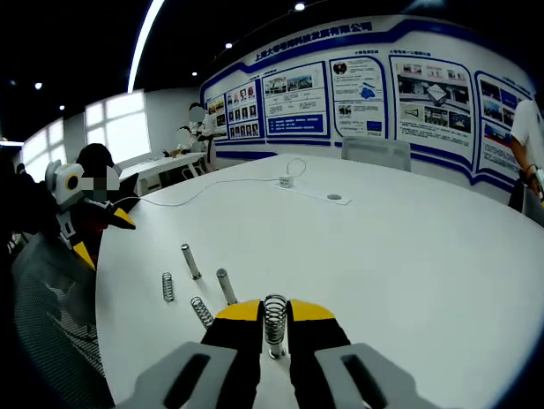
**Question:** Give the range difference of the point at (197, 161) relative to the upright spring @ (274, 323). (in m) Number only.
**Answer:** 2.23

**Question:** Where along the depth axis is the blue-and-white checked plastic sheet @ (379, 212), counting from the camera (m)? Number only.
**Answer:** blue-and-white checked plastic sheet not visible

**Question:** At which pixel can you see a pin, and how far away, in m?
**Answer:** (276, 353), 0.13 m

